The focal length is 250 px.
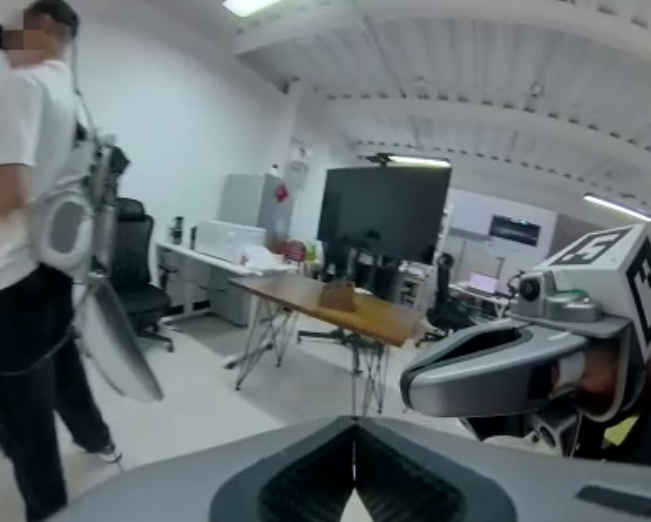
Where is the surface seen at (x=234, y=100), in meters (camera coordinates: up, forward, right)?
(1.692, 2.405, -0.957)

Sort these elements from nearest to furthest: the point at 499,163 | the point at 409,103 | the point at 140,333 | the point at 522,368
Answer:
the point at 522,368, the point at 140,333, the point at 409,103, the point at 499,163

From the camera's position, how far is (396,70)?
2.287 meters

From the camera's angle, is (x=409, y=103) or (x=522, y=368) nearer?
(x=522, y=368)

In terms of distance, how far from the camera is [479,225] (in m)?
5.256

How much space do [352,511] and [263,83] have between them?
3.799 meters

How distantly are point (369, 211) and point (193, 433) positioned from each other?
200.0 cm

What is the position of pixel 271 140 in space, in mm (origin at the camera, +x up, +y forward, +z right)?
(1474, 2961, -665)

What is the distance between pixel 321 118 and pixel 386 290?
2.574 meters

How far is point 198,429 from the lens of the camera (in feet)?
3.808

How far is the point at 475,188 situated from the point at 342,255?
10.402 ft

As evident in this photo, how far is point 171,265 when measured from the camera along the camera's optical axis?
221.4 cm

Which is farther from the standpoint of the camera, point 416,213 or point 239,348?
point 239,348

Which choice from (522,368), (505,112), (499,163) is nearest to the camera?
(522,368)

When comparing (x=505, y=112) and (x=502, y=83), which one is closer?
(x=502, y=83)

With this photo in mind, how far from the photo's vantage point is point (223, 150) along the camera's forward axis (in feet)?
8.088

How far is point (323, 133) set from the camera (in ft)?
11.373

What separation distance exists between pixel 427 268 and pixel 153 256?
3275 millimetres

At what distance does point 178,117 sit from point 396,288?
8.393 feet

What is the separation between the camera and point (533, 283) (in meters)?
0.138

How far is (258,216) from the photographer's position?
2321 mm

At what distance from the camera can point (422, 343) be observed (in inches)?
108.83

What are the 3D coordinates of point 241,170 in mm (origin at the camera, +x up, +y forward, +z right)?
(1014, 2716, -931)
